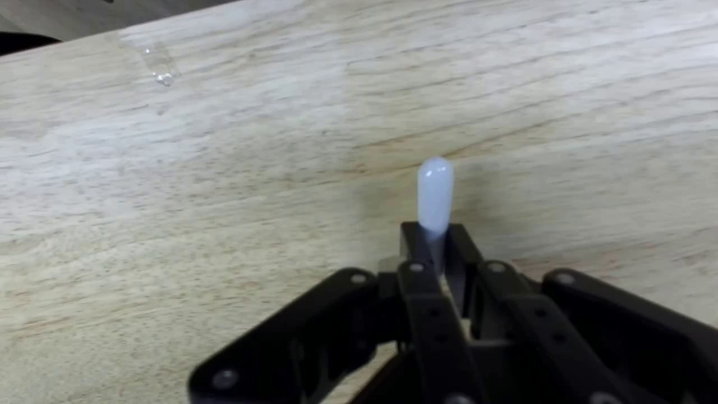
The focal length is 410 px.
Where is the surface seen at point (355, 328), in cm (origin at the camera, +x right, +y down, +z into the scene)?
(-0.2, 3.6, 12.0)

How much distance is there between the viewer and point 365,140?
190 mm

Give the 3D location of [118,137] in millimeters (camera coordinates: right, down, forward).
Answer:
(-116, -32, 197)

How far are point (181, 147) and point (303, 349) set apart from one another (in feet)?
0.453

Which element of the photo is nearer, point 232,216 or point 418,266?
point 418,266

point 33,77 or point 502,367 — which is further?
point 33,77

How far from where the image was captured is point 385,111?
187 mm

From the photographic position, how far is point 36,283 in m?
0.212

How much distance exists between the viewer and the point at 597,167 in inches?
7.26

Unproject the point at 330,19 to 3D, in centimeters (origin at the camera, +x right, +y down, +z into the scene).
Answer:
(-1.3, -8.2, 18.2)

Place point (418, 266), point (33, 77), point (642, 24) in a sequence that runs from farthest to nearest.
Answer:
point (33, 77) > point (642, 24) > point (418, 266)

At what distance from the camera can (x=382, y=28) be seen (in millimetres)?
181

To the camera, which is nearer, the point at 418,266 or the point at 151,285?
the point at 418,266

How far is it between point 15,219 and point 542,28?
0.874 feet

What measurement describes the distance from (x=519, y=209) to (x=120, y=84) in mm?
195

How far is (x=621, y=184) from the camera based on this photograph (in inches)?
7.27

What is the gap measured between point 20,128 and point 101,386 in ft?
0.452

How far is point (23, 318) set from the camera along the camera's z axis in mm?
216

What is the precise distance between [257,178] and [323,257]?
1.95 inches

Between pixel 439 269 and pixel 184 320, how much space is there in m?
0.133

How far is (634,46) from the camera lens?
175mm

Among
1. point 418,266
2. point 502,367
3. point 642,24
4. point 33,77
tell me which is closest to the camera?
point 502,367

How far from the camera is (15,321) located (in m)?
0.216
